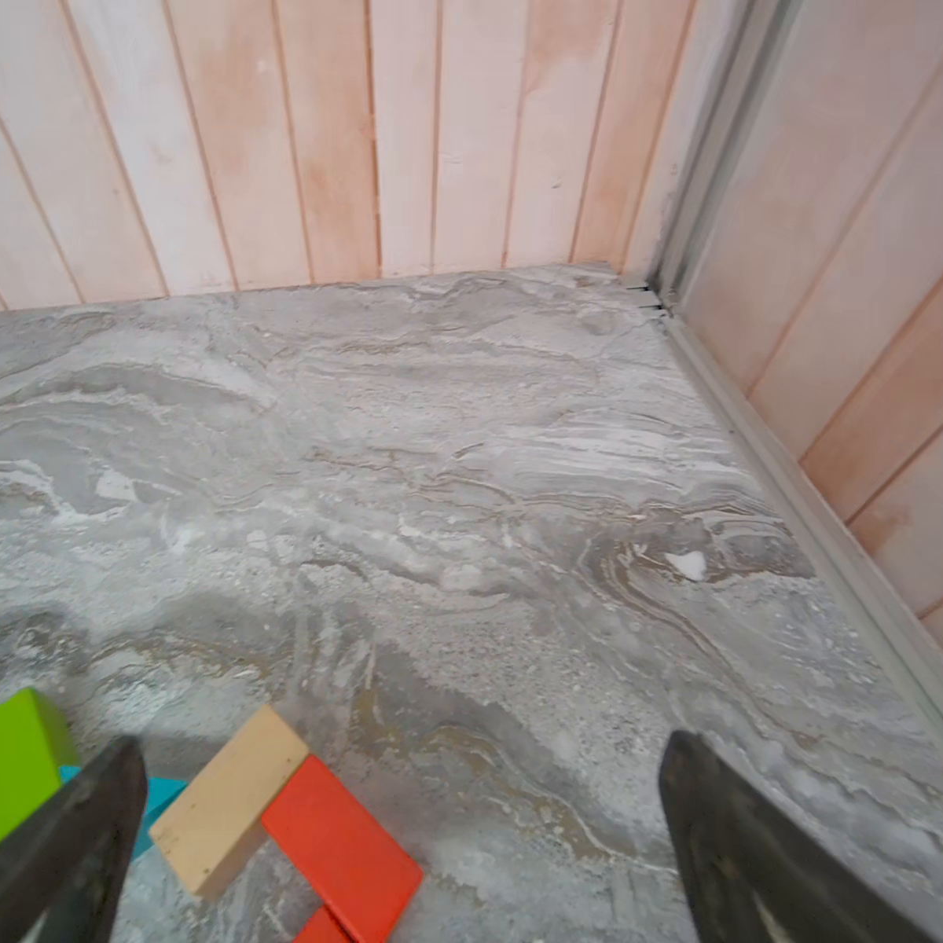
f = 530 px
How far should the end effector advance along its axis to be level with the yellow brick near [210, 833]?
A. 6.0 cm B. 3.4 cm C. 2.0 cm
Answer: A. 6.0 cm
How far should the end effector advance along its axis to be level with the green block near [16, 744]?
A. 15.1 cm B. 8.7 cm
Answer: B. 8.7 cm
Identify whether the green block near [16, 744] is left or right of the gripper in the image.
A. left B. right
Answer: A. left
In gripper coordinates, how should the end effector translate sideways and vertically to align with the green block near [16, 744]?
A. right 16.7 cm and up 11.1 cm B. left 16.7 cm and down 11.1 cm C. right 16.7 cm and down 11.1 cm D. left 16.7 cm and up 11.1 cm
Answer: B. left 16.7 cm and down 11.1 cm
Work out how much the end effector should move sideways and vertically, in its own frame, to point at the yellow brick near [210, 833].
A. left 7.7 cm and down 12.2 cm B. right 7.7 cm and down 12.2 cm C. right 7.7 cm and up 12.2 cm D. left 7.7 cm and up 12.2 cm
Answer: A. left 7.7 cm and down 12.2 cm
